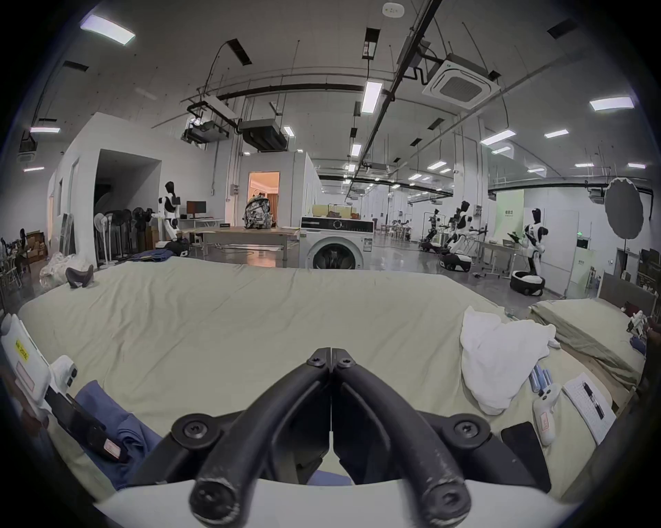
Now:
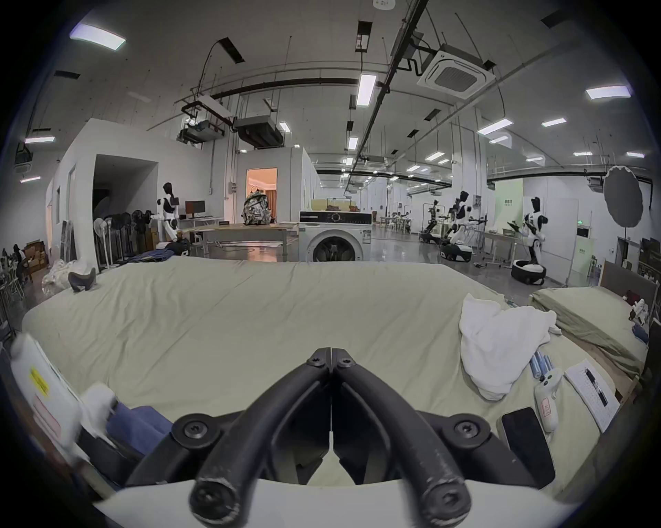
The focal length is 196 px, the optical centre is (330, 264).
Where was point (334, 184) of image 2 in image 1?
[336, 190]
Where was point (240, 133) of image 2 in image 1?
[245, 135]
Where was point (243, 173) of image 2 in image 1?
[246, 175]
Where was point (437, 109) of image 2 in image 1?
[441, 118]
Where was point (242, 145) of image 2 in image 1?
[246, 147]
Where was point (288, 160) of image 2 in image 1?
[291, 164]
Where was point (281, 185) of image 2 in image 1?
[283, 189]
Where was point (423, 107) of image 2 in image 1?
[427, 116]
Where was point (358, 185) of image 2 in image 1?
[359, 191]
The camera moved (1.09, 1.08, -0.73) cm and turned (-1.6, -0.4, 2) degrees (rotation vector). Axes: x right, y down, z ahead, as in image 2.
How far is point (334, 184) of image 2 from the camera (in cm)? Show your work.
Same point in image 1: (336, 190)
Lens distortion: small
Corrected for the turn = (336, 190) rotated by (1.6, 0.4, -2) degrees = (335, 183)
Parallax in x = 335 - 334 = 1 px, too small to triangulate
Estimated depth ≈ 742.4 cm
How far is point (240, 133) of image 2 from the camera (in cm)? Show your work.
Same point in image 1: (245, 135)
Lens distortion: too large to triangulate
Estimated depth ≈ 436.5 cm
